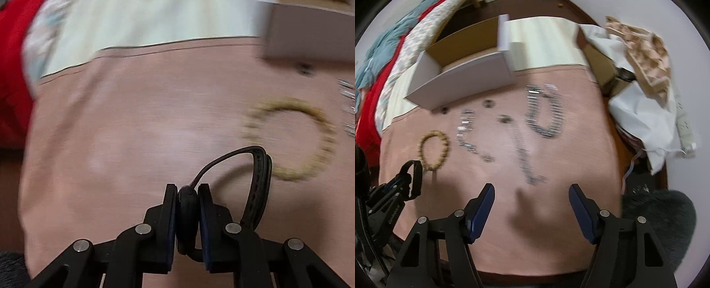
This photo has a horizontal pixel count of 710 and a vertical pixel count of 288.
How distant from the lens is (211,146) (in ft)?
0.519

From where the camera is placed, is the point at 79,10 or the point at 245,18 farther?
the point at 79,10

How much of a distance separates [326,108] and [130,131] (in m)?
0.176

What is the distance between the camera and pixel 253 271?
0.172 feet

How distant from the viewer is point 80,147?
0.609 ft

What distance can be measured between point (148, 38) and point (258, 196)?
18.9 cm

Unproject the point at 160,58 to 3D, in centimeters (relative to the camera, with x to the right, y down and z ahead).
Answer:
(-1.8, -8.5, 18.9)

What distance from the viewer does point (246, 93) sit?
0.161 metres

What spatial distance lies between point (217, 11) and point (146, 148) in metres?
0.168

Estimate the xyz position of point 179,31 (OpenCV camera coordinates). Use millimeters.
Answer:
(1, -120, 192)

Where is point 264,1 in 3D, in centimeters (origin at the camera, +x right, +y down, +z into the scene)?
(6.4, -10.5, 11.2)

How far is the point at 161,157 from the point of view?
0.165 m

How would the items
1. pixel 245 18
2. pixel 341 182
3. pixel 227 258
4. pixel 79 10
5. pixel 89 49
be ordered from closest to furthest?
1. pixel 227 258
2. pixel 341 182
3. pixel 245 18
4. pixel 89 49
5. pixel 79 10

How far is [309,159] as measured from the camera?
13.7cm

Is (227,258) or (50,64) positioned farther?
(50,64)

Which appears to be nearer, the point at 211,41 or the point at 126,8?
the point at 211,41

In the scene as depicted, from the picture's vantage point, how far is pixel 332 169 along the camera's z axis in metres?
0.130

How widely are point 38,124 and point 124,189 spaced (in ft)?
0.490

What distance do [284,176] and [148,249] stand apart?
0.117 meters

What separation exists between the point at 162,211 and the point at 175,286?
9.7 centimetres

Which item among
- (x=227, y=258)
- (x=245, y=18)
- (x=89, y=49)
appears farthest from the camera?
(x=89, y=49)

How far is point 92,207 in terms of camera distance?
16.9cm

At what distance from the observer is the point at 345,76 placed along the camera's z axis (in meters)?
0.140
